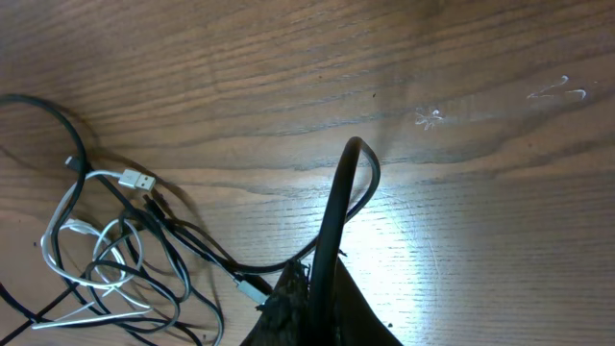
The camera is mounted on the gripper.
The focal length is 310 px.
In this image, the depth of pixel column 285, row 292 is roughly 72 mm.
As the crow flies, pixel column 75, row 255 to pixel column 20, row 248 is 86 mm.
Pixel column 115, row 273 and pixel column 285, row 292 sit about 326 mm from each other.
Out of pixel column 452, row 269 and pixel column 75, row 255, closest to the camera is pixel column 452, row 269.
The actual distance between pixel column 525, row 90 and pixel column 372, row 134 is close to 84 mm.
With pixel column 372, row 134 set to zero depth, pixel column 115, row 273 sits at 125 mm.
From the viewpoint of this photo, pixel column 20, row 248 is 358 mm away.
